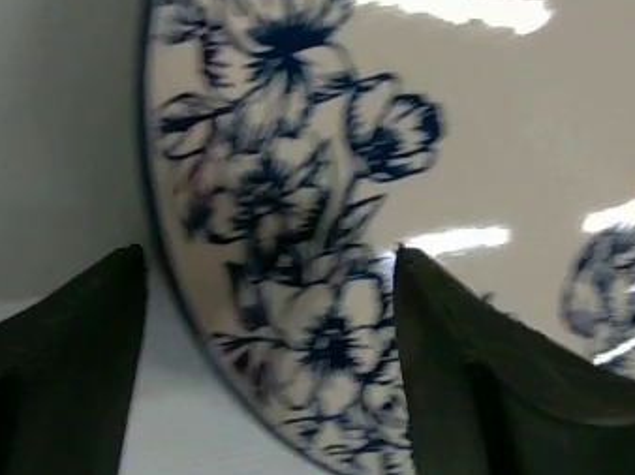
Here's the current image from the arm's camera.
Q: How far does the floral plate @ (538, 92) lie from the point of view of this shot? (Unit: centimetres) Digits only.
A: 17
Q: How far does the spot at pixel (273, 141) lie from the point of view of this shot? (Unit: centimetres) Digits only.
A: 15
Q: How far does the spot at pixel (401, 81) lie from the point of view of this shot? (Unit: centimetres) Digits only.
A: 15
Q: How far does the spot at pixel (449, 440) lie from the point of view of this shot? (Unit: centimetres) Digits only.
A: 10
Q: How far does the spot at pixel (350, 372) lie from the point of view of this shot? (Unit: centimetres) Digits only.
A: 18
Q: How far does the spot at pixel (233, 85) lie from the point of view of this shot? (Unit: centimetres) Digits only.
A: 14
